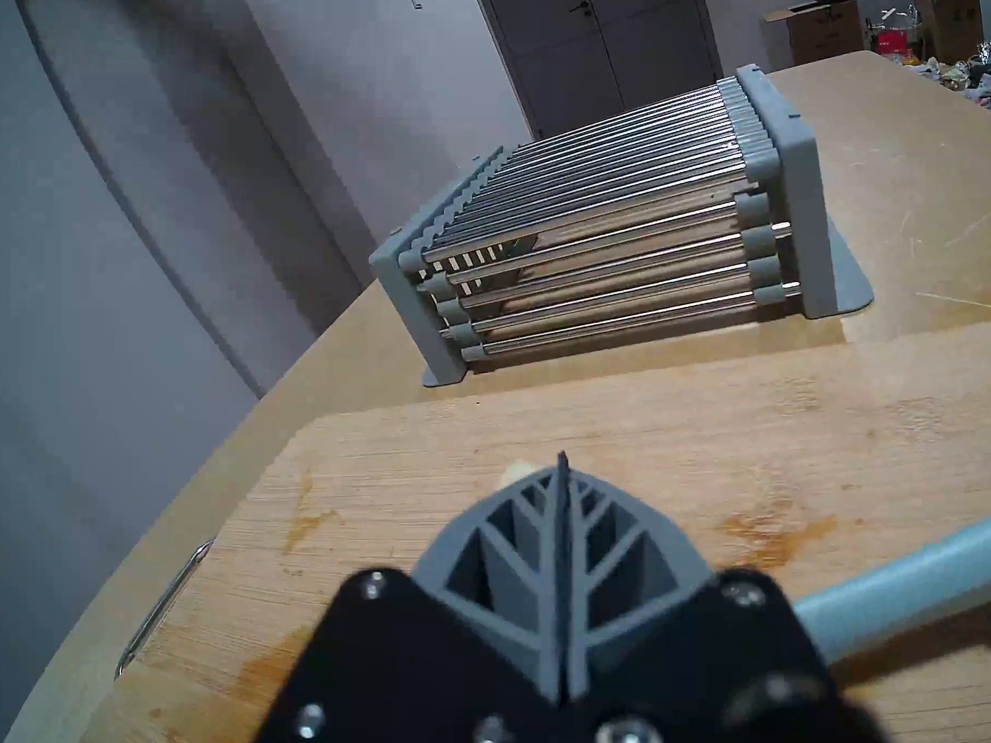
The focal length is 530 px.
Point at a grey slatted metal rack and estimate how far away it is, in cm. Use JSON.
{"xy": [663, 257], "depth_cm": 25.6}
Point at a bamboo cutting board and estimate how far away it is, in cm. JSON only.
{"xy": [808, 466], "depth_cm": 16.5}
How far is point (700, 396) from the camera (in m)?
0.212
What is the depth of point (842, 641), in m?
0.097
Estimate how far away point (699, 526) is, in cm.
16.1
